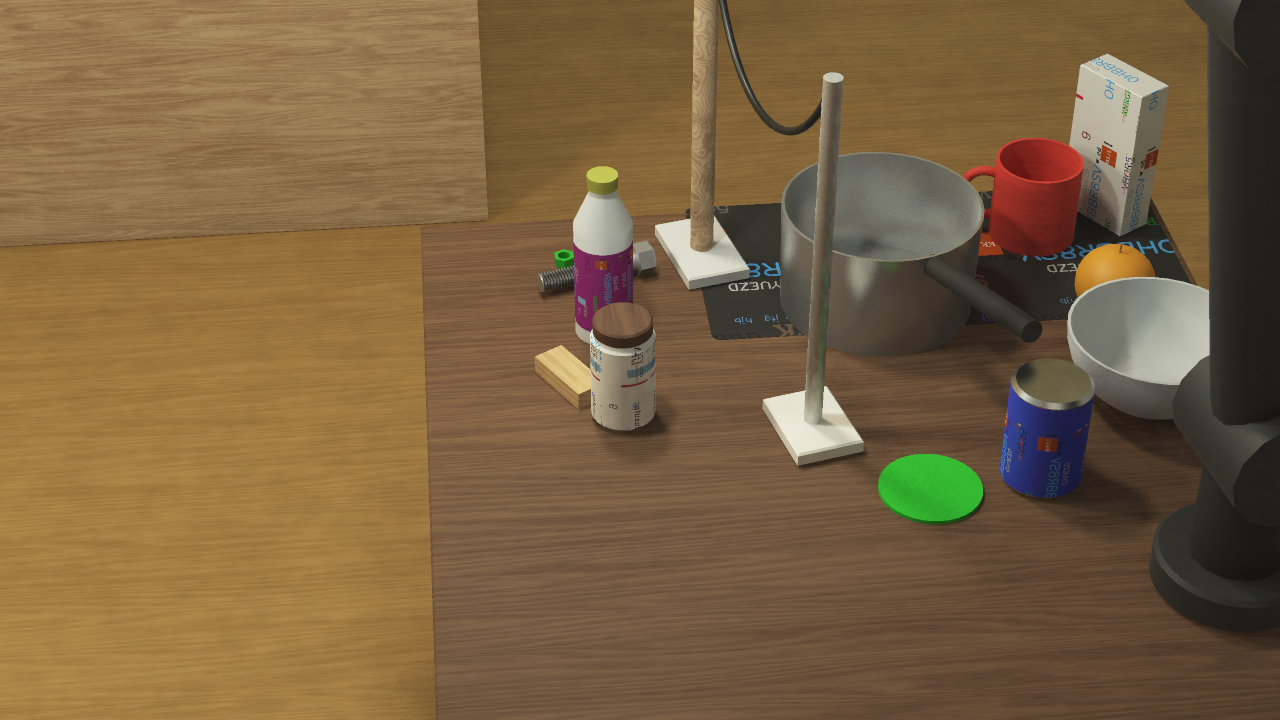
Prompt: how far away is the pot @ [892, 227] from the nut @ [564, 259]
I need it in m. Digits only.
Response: 0.34

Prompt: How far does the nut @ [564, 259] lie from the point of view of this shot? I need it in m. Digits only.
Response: 2.27

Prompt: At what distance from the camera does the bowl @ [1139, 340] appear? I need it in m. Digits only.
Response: 2.14

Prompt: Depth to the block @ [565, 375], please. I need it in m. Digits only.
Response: 2.09

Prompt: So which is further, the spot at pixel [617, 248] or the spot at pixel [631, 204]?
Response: spot at pixel [631, 204]

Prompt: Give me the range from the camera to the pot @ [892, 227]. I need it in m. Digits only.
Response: 2.28

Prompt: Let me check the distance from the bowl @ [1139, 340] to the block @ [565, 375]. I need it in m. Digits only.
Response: 0.56

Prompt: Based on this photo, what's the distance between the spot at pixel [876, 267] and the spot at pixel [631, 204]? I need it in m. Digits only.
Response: 1.50

